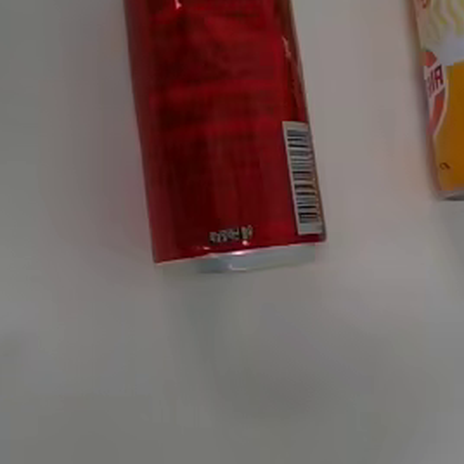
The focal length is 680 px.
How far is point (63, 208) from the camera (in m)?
0.22
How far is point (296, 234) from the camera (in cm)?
18.5
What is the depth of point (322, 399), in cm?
23.7
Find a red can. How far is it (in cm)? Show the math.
Location: (215, 70)
Edge pixels: (136, 97), (301, 78)
Apparent size = √((301 - 136)² + (97 - 78)²) = 166 px
Physical size ≈ 4.8 cm
Distance from the camera = focal length × physical size / apparent size = 680 × 4.8 / 166 = 19.7 cm
